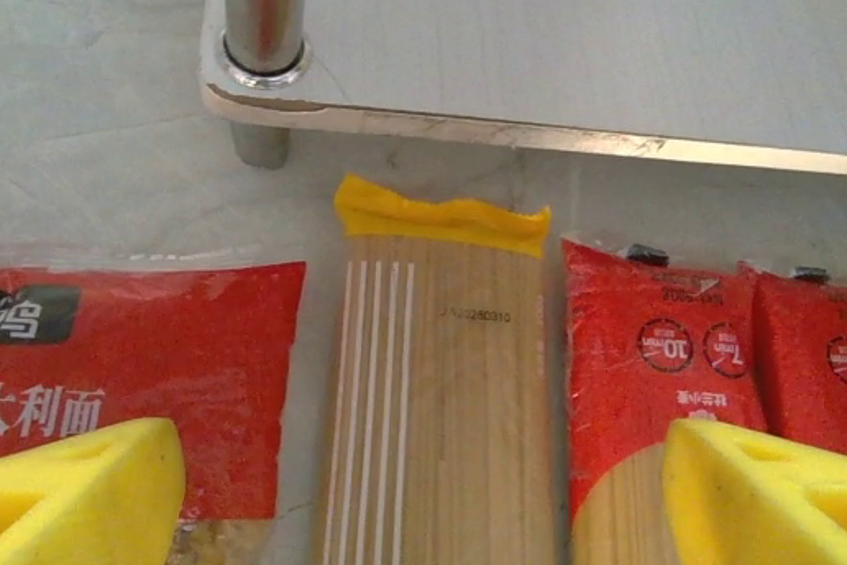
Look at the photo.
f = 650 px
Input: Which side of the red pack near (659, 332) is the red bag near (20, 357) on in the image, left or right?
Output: Left
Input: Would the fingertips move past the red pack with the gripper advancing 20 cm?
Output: Yep
